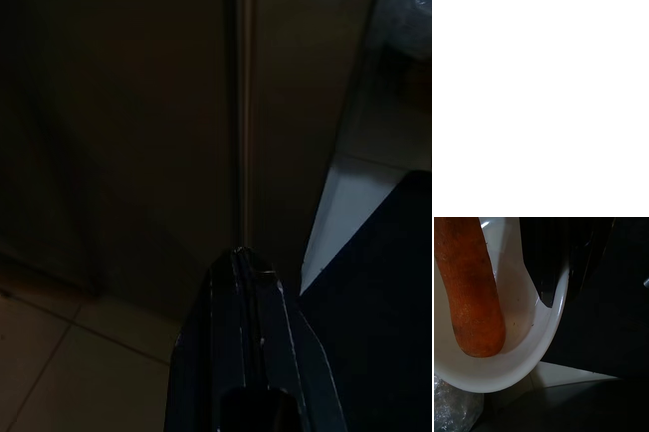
> Is the spot at pixel (236, 197) nearer to the camera than the spot at pixel (407, 145), or the other way round?
The spot at pixel (236, 197).
> Is the spot at pixel (265, 78) or the spot at pixel (281, 335) the nearer one?
The spot at pixel (281, 335).
> What's the depth to the spot at pixel (206, 21) (cm)?
~19.5 cm.
> Could you tell me how far apart the spot at pixel (206, 21) and the spot at pixel (213, 47) really are (cm)?
~1.5 cm.
> I need to know if the spot at pixel (233, 222) is closer than 20 cm to the camera.
No.
> how about the spot at pixel (213, 47), is it farther than 9 cm from the camera
Yes.
